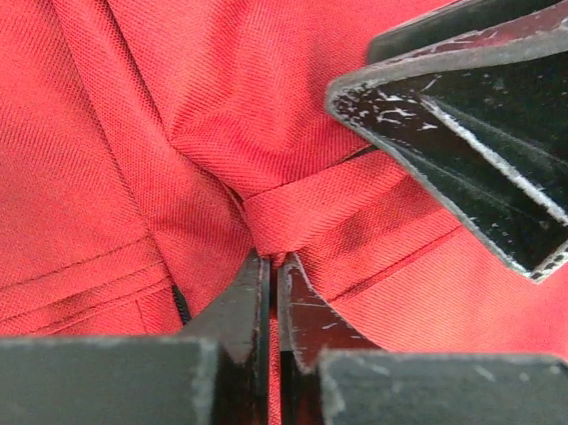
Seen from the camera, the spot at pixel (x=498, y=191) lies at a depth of 11.8 cm.
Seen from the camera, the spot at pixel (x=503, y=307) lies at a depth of 18.9 cm.
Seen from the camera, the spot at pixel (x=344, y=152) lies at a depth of 14.1 cm.
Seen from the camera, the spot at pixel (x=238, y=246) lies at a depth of 14.7 cm.
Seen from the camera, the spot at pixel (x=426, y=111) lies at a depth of 11.3 cm.
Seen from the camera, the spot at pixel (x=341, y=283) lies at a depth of 15.2 cm.
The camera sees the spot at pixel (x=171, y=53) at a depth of 13.0 cm.
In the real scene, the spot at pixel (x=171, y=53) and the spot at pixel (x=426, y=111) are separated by 7.7 cm, point to point.
